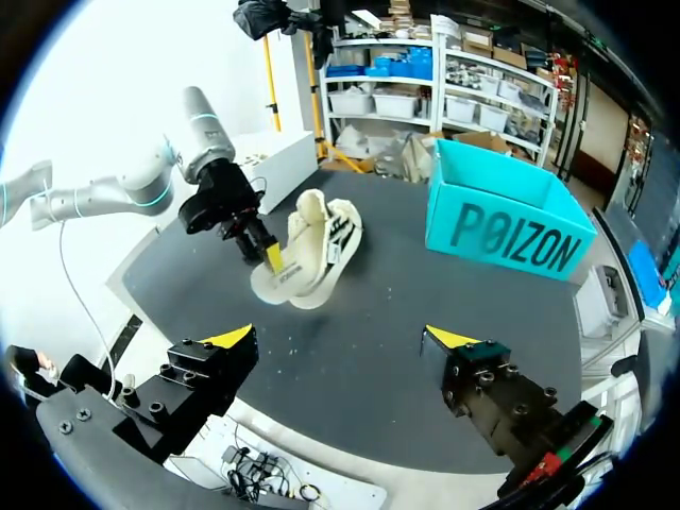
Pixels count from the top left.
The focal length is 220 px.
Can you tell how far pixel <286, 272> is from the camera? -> Looking through the camera, pixel <286, 272> is about 328mm away.
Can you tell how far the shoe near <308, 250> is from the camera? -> Looking through the camera, the shoe near <308, 250> is about 381mm away.
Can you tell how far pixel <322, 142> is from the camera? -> Looking through the camera, pixel <322, 142> is about 2155mm away.
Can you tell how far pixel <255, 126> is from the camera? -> Looking through the camera, pixel <255, 126> is about 1732mm away.
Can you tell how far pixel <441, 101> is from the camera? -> Looking through the camera, pixel <441, 101> is about 1602mm away.
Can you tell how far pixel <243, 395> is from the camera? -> Looking through the camera, pixel <243, 395> is about 261mm away.
